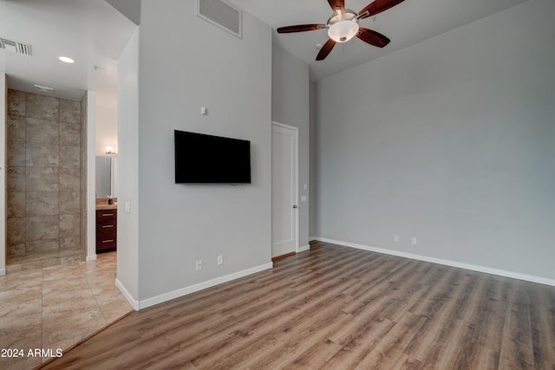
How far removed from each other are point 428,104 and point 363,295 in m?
3.54

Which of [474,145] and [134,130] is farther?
[474,145]

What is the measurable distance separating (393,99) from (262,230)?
3622 mm

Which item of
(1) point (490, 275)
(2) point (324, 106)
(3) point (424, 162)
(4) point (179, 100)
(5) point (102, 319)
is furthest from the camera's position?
(2) point (324, 106)

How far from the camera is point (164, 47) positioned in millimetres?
2914

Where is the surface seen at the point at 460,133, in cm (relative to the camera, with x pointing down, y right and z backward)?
(-86, 303, -420)

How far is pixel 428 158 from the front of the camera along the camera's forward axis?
4520mm

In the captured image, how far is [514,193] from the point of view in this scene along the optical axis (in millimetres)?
3740

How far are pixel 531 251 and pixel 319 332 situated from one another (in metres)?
3.52

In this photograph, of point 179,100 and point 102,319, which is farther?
point 179,100

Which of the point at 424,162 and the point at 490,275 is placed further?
the point at 424,162

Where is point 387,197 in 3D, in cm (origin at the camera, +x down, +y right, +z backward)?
(26, 219, -505)

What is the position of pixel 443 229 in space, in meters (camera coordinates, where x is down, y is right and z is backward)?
(0.76, 2.86, -4.36)

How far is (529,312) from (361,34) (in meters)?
3.65

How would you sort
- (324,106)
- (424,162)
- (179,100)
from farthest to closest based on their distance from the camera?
1. (324,106)
2. (424,162)
3. (179,100)

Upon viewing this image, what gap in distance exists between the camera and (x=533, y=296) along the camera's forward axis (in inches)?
123

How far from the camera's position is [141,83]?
2.75 m

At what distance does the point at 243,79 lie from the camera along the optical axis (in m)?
3.72

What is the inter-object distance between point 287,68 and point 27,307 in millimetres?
5110

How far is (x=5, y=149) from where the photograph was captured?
12.2ft

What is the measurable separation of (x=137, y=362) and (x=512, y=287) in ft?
14.7

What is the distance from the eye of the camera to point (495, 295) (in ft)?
10.3

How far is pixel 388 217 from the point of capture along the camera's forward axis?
198 inches
